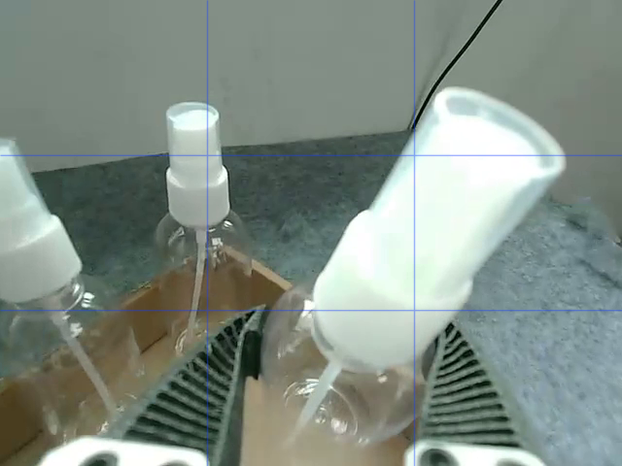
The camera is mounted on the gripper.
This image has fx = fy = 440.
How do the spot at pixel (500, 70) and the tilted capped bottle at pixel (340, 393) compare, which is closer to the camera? The tilted capped bottle at pixel (340, 393)
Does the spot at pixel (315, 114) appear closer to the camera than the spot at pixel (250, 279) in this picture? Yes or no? No
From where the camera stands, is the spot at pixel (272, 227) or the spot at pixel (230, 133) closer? The spot at pixel (272, 227)
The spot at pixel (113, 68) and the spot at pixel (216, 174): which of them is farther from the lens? The spot at pixel (113, 68)
